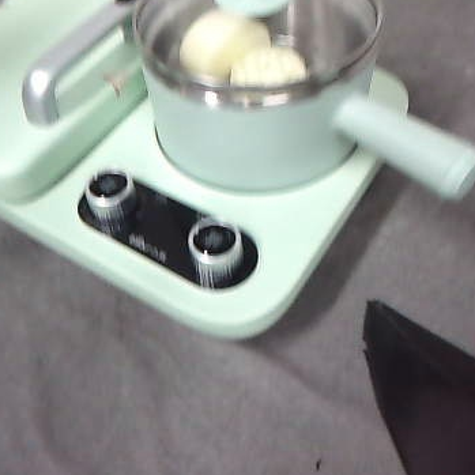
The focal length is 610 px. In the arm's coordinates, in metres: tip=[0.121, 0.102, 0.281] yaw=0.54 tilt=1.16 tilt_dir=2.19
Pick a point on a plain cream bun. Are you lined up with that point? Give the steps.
Plain cream bun: pixel (222, 42)
Spot straight below the gripper: below the picture
Offset right in the picture ≈ 0.014 m
Offset up in the picture ≈ 0.289 m
Picture right, in the arm's axes = (cos(yaw), sin(yaw)) = (cos(0.54), sin(0.54)) = (0.858, 0.514)
Picture up, in the arm's axes = (-sin(yaw), cos(yaw)) = (-0.514, 0.858)
Move = offset right × picture right + offset up × picture up = 0.014 × (0.858, 0.514) + 0.289 × (-0.514, 0.858) = (-0.137, 0.255) m
New position = tip + move = (0.121, 0.102) + (-0.137, 0.255) = (-0.016, 0.357) m
Distance to move = √((-0.137)² + 0.255²) = 0.289 m
Lined up (within 0.02 m)? 0.289 ≥ 0.02, so no
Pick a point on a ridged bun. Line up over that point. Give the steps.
Ridged bun: pixel (271, 67)
Spot straight below the gripper: below the picture
Offset right in the picture ≈ 0.043 m
Offset up in the picture ≈ 0.263 m
Picture right, in the arm's axes = (cos(yaw), sin(yaw)) = (cos(0.54), sin(0.54)) = (0.858, 0.514)
Picture up, in the arm's axes = (-sin(yaw), cos(yaw)) = (-0.514, 0.858)
Move = offset right × picture right + offset up × picture up = 0.043 × (0.858, 0.514) + 0.263 × (-0.514, 0.858) = (-0.098, 0.248) m
New position = tip + move = (0.121, 0.102) + (-0.098, 0.248) = (0.023, 0.350) m
Distance to move = √((-0.098)² + 0.248²) = 0.267 m
Lined up to begin with (within 0.02 m)? 0.267 ≥ 0.02, so no
